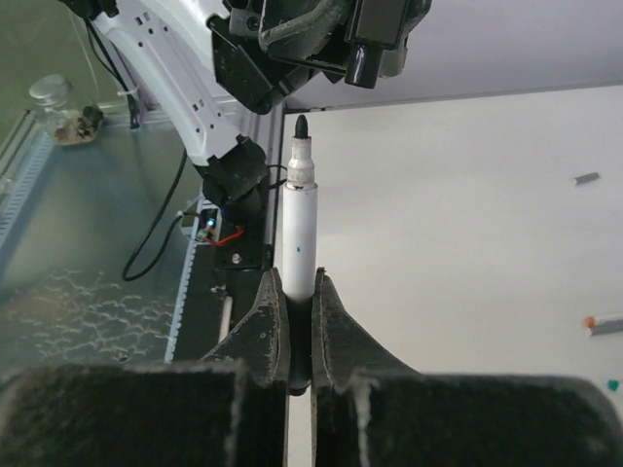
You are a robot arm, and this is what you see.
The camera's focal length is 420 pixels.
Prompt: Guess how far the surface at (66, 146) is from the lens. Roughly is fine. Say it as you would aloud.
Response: Eight hundred twenty-one millimetres

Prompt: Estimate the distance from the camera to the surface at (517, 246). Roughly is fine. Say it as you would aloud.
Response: Five hundred seventy-four millimetres

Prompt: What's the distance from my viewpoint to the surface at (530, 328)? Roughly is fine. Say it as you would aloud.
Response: Five hundred eight millimetres

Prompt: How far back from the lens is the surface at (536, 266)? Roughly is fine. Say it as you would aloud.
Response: Five hundred fifty-four millimetres

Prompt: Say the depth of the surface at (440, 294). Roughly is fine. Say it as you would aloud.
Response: Five hundred forty-eight millimetres

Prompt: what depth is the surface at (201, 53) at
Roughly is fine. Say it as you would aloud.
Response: Three hundred thirty-nine millimetres

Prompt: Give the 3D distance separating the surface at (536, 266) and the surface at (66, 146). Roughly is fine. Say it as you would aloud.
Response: Eight hundred fifty-four millimetres

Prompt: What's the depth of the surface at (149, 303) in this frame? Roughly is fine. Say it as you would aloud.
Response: Five hundred eighty-nine millimetres

